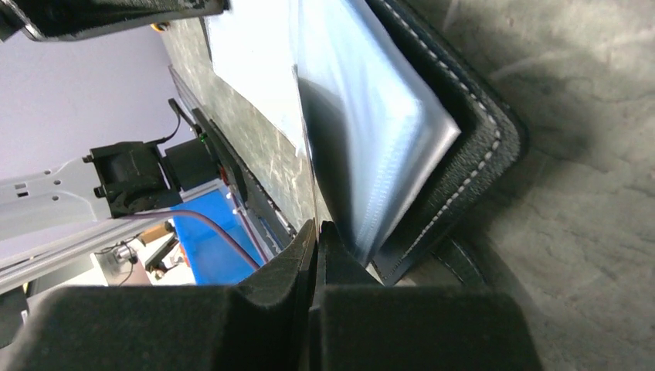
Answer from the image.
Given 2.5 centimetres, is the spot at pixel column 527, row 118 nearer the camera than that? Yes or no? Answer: No.
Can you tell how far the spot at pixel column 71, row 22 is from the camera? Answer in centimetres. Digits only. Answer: 13.8
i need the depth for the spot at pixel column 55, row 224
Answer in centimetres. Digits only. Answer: 36.6
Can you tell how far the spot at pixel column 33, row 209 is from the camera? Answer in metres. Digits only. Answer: 0.345
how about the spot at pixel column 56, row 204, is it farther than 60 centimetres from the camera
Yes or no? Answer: No.
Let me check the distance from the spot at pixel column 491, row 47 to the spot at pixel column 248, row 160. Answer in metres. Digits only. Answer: 0.292
